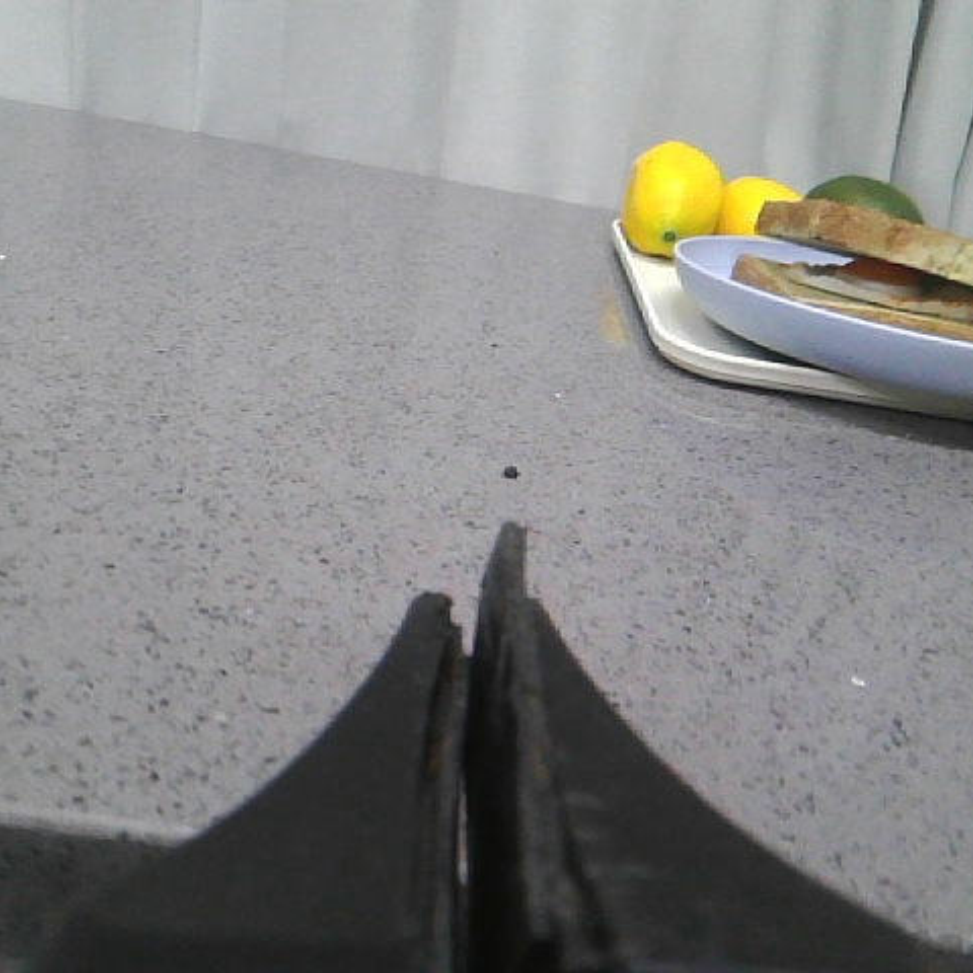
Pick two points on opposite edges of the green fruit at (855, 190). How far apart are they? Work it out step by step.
Real size ≈ 5.8 cm
Edges: (822, 183), (915, 204)
Size in the image = √((915 - 822)² + (204 - 183)²) = 95 px
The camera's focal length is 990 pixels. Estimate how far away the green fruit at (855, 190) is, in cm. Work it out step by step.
Distance from the camera = focal length × real size / size in the image = 990 × 5.8 / 95 = 60.4 cm
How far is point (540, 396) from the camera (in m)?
0.41
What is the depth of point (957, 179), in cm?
76.6
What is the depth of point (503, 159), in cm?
75.7
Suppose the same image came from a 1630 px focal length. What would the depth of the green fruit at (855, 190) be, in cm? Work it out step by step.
Distance from the camera = focal length × real size / size in the image = 1630 × 5.8 / 95 = 99.5 cm
